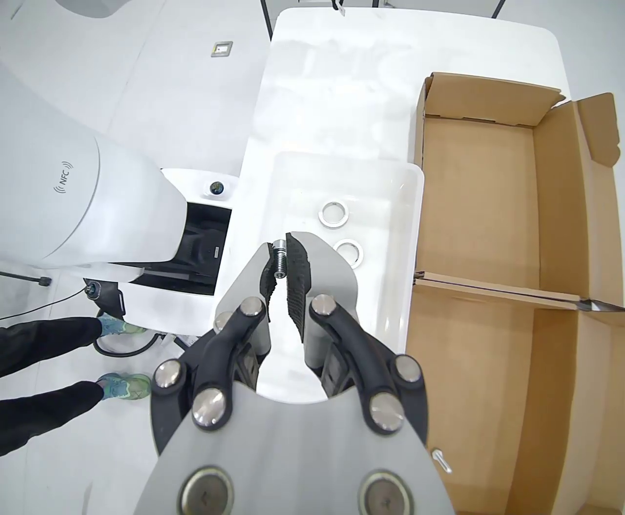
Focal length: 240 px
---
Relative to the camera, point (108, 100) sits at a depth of 134.3 cm.
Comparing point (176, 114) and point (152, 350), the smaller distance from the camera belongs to point (152, 350).
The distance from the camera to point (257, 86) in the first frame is 118.9 cm.
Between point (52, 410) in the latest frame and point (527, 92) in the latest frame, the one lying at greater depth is point (52, 410) in the latest frame.
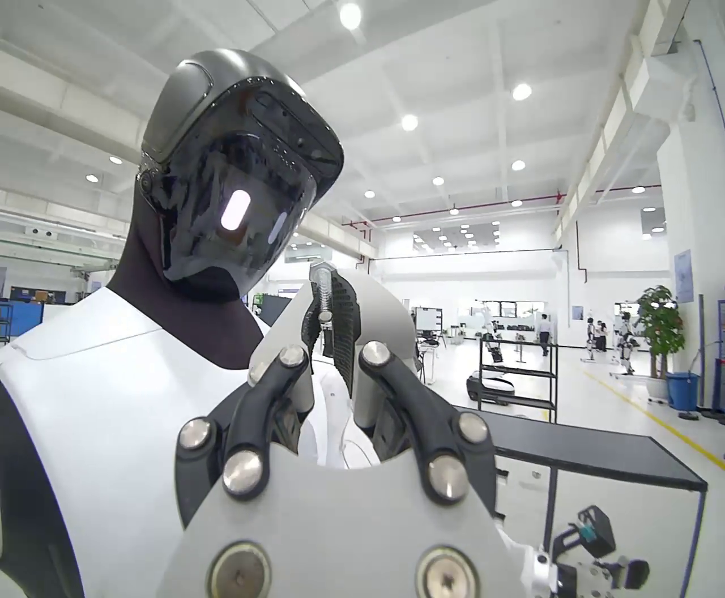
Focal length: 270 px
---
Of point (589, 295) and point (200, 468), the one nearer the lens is point (200, 468).
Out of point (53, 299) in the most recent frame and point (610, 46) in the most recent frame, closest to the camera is point (610, 46) in the most recent frame.
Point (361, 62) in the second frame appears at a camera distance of 318.2 cm.
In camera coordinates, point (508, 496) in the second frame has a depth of 80.1 cm.
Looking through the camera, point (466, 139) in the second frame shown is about 453.2 cm away.
